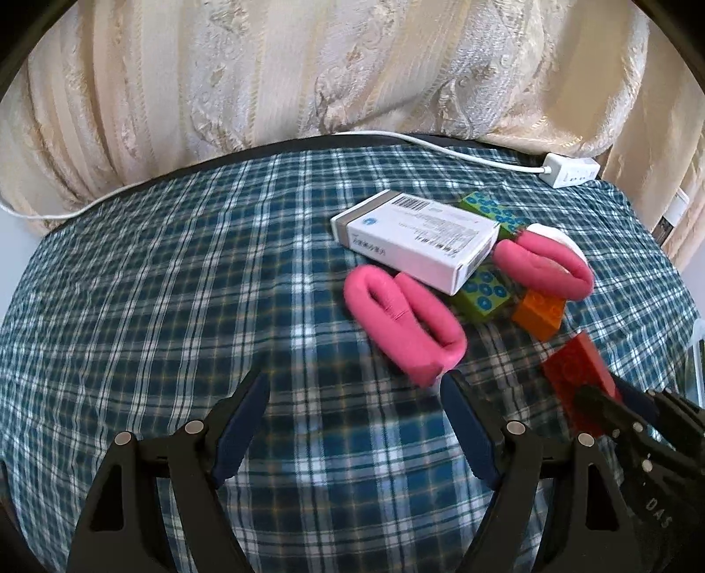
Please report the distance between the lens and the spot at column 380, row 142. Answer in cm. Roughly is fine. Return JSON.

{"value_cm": 32}

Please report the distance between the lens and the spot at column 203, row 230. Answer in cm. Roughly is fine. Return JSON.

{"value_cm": 22}

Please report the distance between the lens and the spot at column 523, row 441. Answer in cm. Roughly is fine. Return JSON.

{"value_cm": 6}

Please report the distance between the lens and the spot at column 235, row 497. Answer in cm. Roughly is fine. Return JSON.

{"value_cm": 10}

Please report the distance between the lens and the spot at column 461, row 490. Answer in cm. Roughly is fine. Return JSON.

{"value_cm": 10}

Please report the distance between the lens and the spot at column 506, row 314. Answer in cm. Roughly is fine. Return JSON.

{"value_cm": 16}

